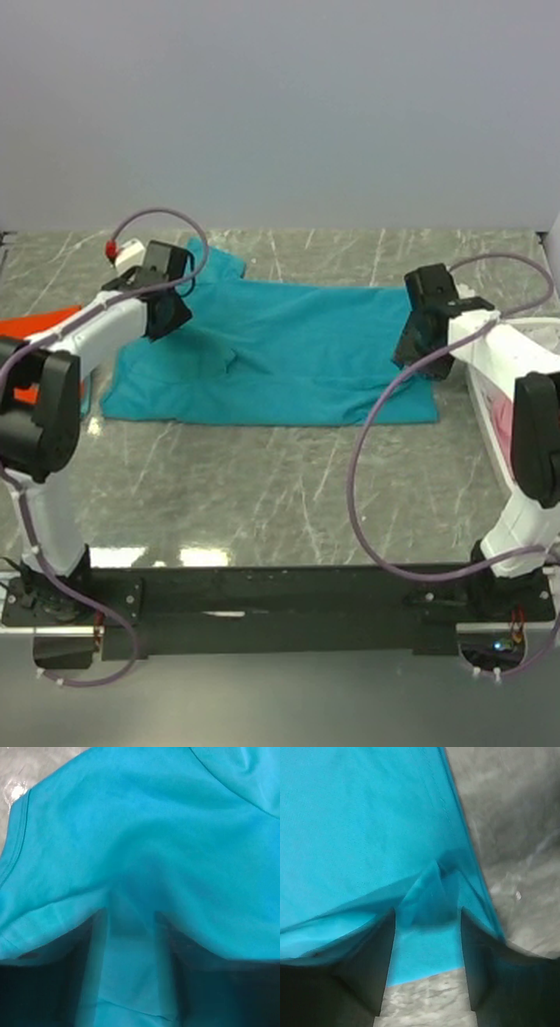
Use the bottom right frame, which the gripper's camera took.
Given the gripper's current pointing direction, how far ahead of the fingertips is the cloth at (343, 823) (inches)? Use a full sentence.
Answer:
Along the gripper's pointing direction, the cloth at (343, 823) lies ahead of the fingertips by 2.7 in.
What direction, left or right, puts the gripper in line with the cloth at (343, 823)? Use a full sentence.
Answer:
Horizontally, the cloth at (343, 823) is offset from the gripper to the left.
